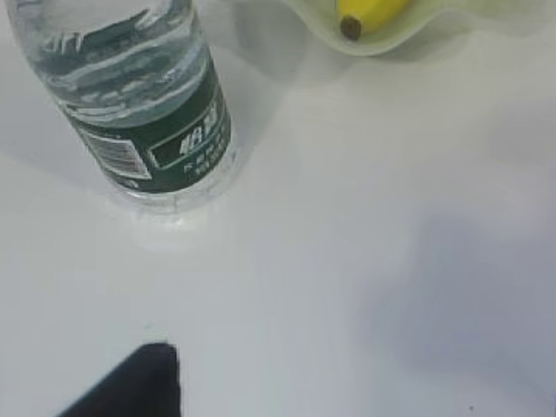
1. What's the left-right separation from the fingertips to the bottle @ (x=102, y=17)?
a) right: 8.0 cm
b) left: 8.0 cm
b
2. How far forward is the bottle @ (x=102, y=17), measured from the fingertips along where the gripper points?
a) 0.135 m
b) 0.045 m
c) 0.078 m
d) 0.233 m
a
